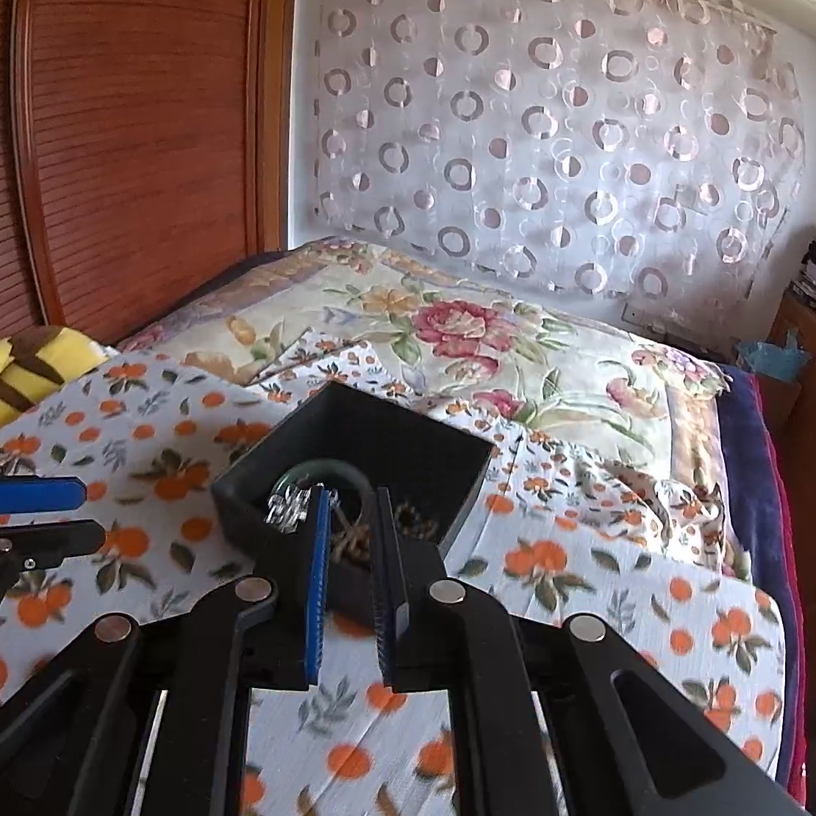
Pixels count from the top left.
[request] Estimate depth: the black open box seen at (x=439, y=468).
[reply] 11.8 inches.
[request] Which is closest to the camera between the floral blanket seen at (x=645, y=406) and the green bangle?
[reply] The green bangle.
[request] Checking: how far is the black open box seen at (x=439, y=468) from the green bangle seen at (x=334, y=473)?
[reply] 2.8 inches.
